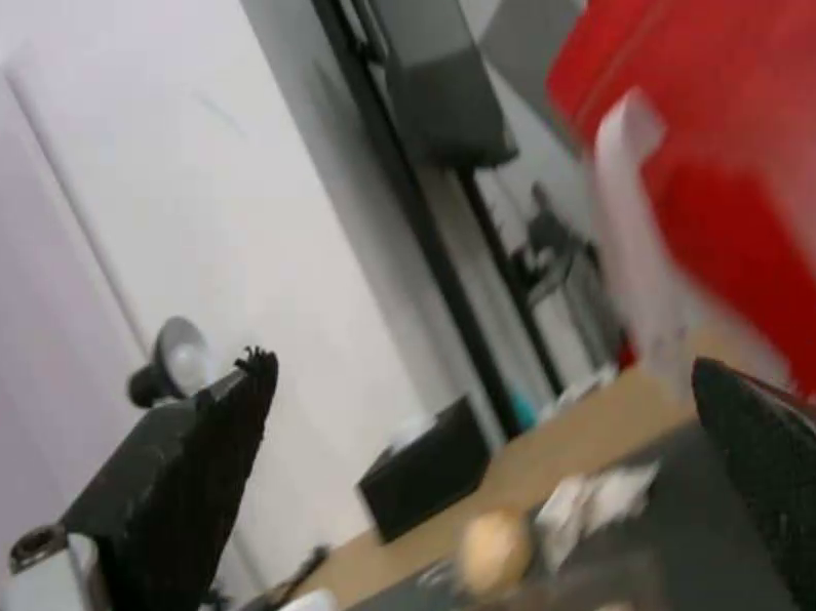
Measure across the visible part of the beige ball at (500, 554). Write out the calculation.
True size ≈ 7.5 cm
Opposite edges: (458, 554), (531, 554)
Size in pixels = 531 - 458 = 73 px
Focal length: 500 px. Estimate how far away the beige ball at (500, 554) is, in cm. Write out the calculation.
Depth = focal length * true size / size in pixels = 500 * 7.5 / 73 = 51.4 cm
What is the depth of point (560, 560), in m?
0.482
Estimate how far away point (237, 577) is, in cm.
111.0
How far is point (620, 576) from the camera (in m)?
0.409
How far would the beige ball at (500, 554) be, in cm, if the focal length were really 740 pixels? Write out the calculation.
Depth = focal length * true size / size in pixels = 740 * 7.5 / 73 = 76.0 cm
